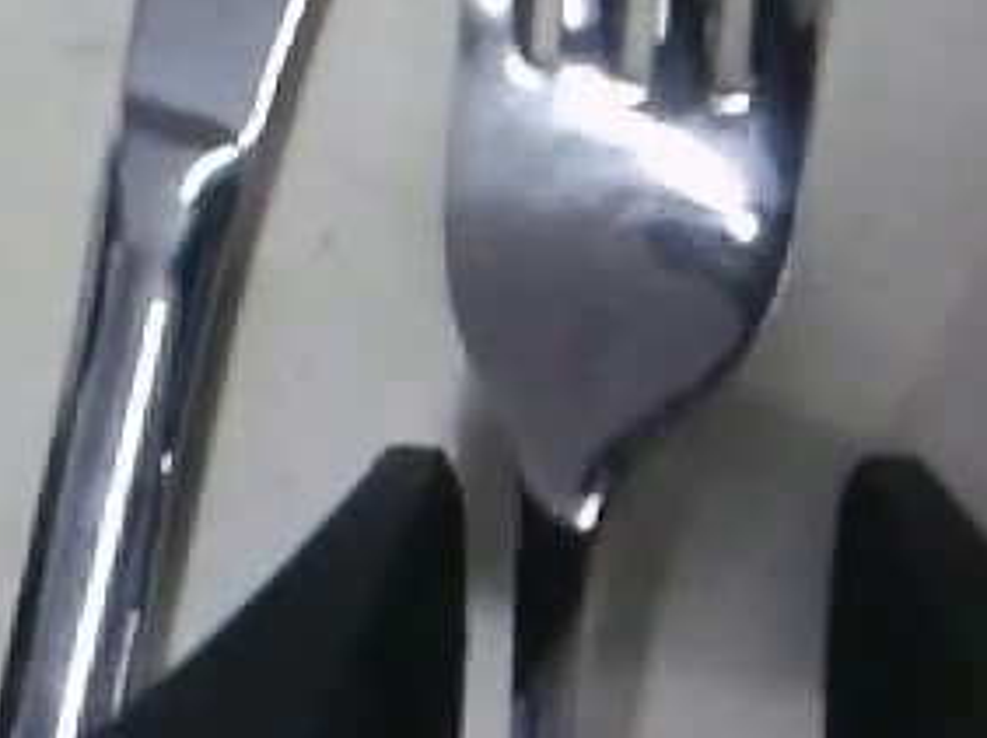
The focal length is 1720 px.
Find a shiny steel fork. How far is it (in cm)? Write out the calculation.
Pixel: (621, 176)
Edge pixels: (449, 212), (792, 216)
Apparent span = √((792 − 449)² + (216 − 212)²) = 343 px
True span ≈ 2.5 cm
Depth = focal length × true span ÷ apparent span = 1720 × 2.5 ÷ 343 = 12.5 cm
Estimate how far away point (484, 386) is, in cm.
12.9
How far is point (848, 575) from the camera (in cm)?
10.8
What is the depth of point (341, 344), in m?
0.131
